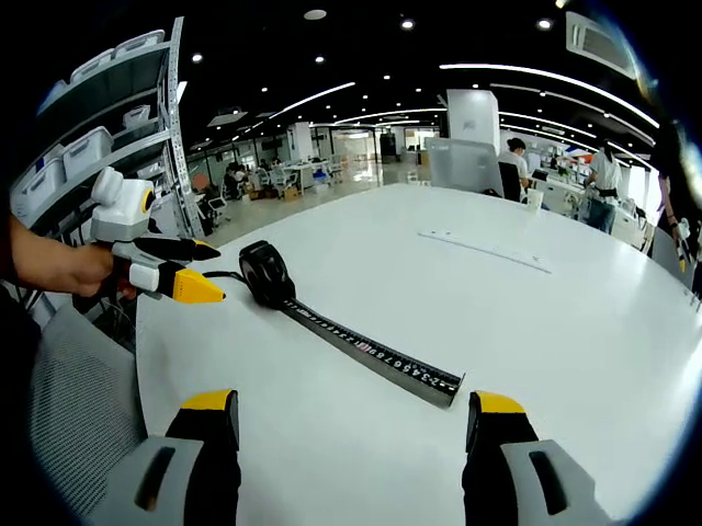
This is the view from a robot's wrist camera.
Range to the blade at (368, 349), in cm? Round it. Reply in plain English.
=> The distance between the camera and the blade at (368, 349) comes out to 22 cm.
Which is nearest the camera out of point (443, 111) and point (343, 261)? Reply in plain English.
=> Of point (443, 111) and point (343, 261), nearest the camera position is point (343, 261).
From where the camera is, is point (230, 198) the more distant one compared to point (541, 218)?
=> Yep.
